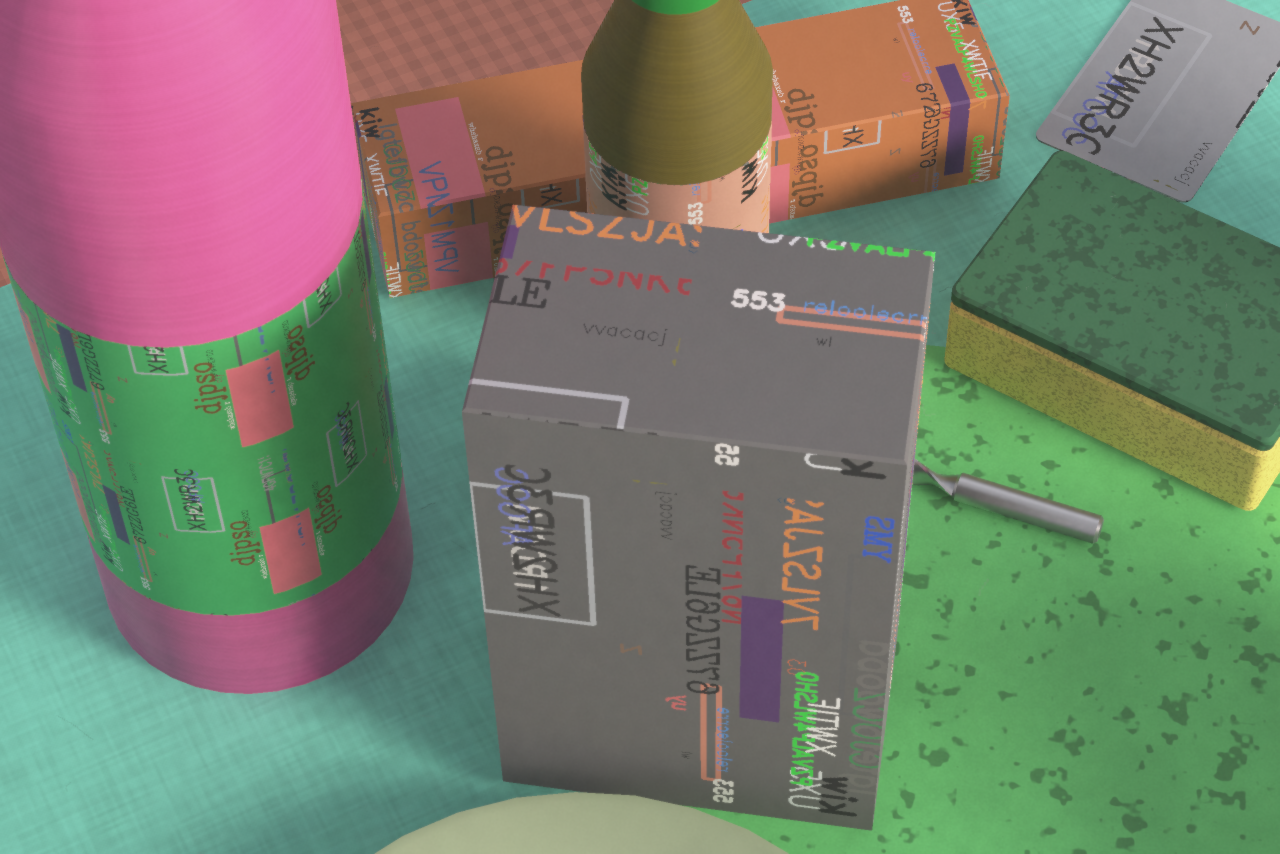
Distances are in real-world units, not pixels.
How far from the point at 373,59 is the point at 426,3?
0.064 m

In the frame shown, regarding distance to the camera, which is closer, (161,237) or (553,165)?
(161,237)

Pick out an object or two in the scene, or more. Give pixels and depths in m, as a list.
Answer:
- box (695, 508): 0.666 m

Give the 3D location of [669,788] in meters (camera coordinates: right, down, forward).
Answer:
(0.008, 0.096, 0.772)

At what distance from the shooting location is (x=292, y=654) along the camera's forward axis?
0.793 metres

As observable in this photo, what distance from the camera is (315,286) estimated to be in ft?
2.260

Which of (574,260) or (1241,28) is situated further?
(1241,28)

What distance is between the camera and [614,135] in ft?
2.536

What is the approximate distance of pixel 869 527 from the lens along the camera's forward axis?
661mm

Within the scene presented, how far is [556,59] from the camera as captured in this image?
2.023 meters

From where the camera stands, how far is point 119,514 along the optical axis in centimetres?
74.7

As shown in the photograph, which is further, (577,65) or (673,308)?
(577,65)

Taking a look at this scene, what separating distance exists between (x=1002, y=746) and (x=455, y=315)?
0.217m

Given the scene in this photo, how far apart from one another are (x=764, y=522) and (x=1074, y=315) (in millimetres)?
197

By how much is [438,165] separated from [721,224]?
110mm

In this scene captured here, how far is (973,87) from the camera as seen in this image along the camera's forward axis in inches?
34.72

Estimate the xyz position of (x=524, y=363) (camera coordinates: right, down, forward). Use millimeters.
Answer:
(-26, -14, 657)

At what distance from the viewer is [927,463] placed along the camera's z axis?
844 mm
